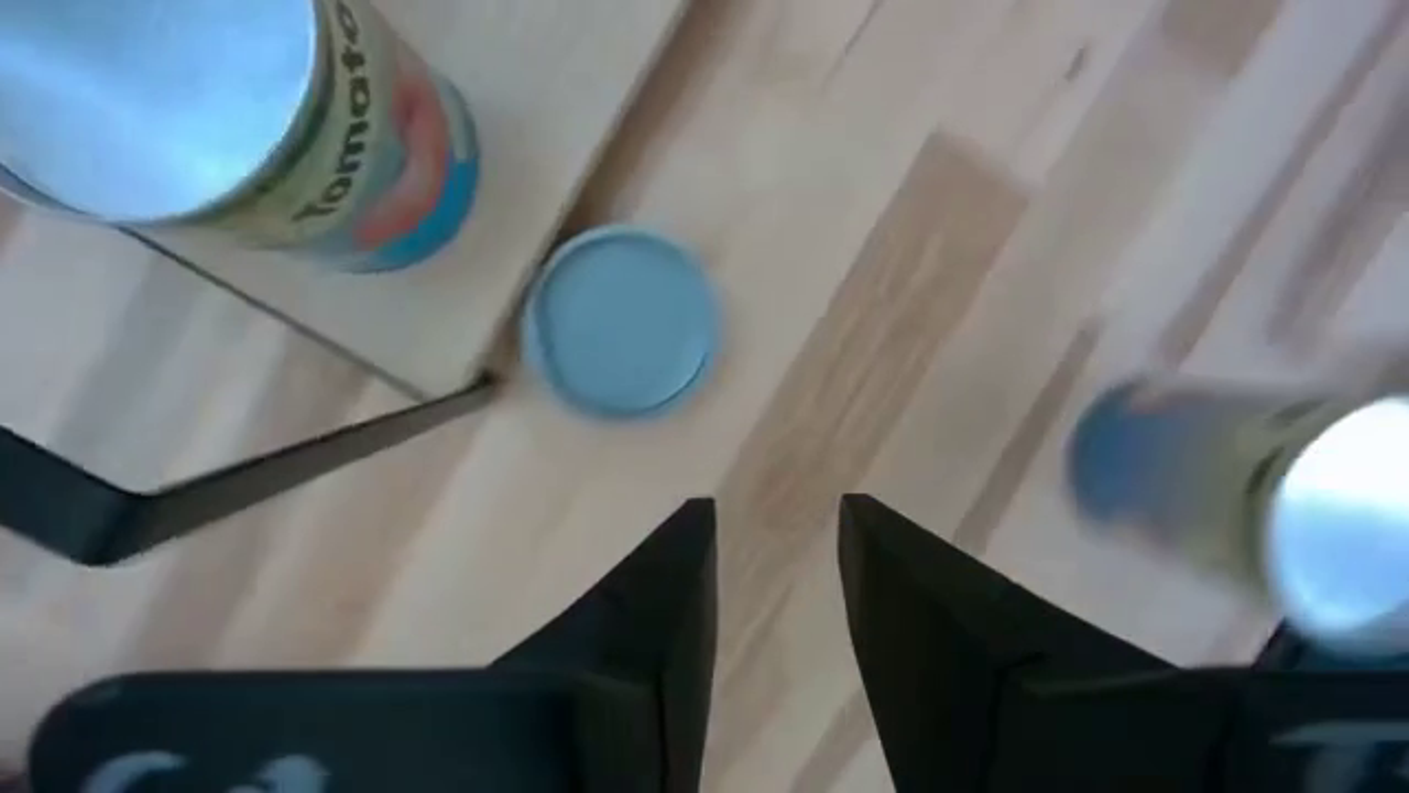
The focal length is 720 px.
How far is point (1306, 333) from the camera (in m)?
0.28
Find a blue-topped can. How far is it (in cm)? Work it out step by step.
Pixel: (624, 320)
Edges: (553, 392), (691, 254)
Size in the image = sqrt((691 - 553)**2 + (392 - 254)**2) = 195 px
Real size ~ 6.6 cm
Distance = focal length * real size / size in the image = 720 * 6.6 / 195 = 24.4 cm
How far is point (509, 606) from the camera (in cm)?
27.7
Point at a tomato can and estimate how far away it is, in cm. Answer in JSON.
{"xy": [188, 100], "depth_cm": 12.1}
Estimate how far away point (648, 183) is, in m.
0.26
